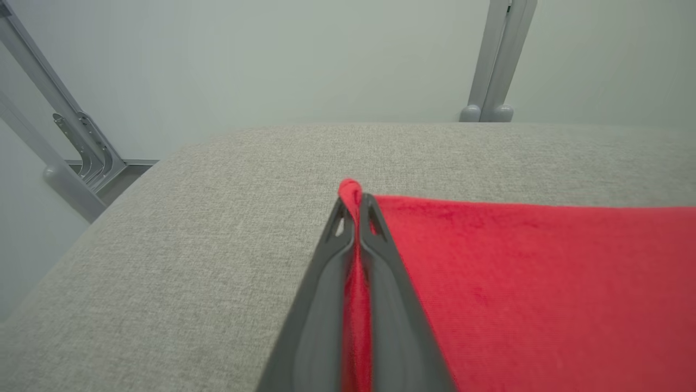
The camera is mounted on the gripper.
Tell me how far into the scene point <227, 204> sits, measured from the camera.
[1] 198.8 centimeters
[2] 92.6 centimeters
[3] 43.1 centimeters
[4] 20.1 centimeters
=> 4
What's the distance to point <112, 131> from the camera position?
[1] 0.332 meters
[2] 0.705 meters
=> 2
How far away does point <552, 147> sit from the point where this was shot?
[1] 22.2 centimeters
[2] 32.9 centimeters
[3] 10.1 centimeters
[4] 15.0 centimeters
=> 1
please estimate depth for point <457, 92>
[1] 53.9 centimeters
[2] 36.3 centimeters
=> 1
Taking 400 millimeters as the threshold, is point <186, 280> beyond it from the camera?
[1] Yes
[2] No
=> 2
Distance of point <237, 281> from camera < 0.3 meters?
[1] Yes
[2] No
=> 1
